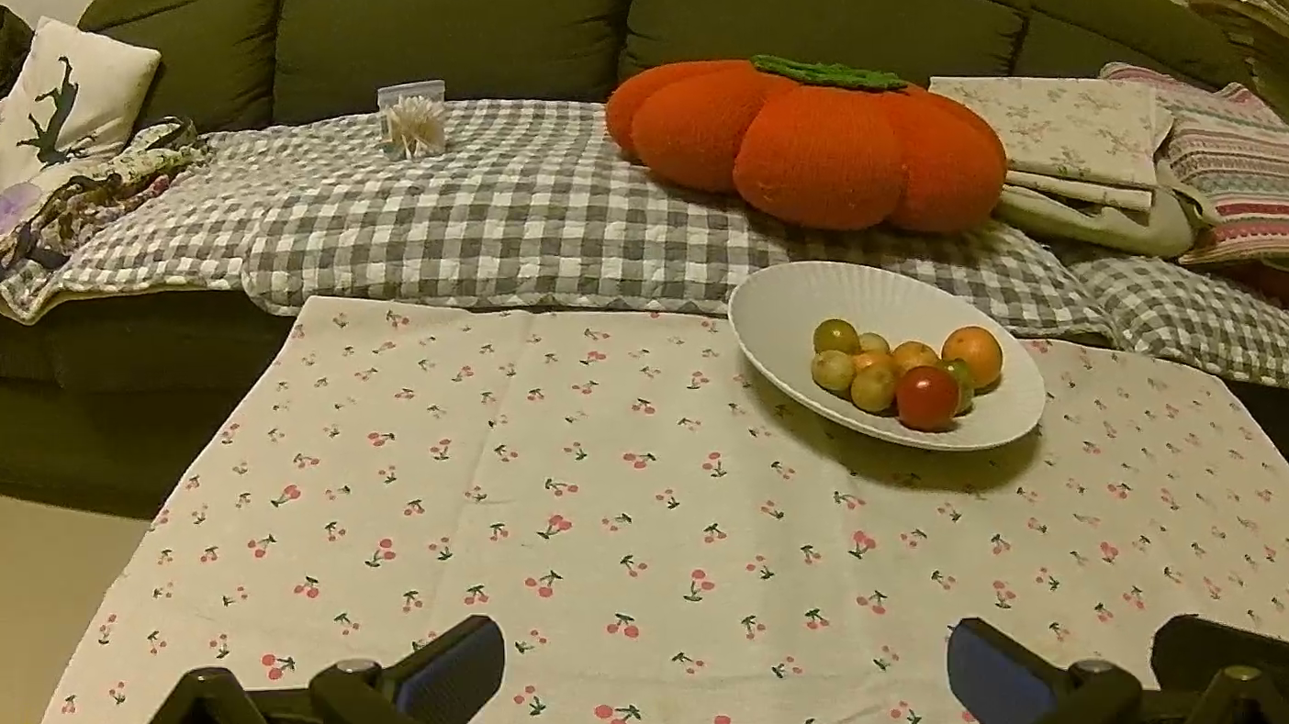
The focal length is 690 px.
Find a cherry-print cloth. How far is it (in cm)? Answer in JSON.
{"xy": [726, 589], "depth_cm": 30.1}
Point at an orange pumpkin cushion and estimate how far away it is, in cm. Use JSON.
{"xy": [818, 146], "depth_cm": 44.7}
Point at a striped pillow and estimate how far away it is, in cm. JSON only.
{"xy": [1277, 199], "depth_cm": 55.8}
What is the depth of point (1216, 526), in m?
0.37
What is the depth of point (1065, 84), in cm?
68.1
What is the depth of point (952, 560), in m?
0.33
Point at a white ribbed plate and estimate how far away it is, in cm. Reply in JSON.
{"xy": [778, 303], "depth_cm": 44.8}
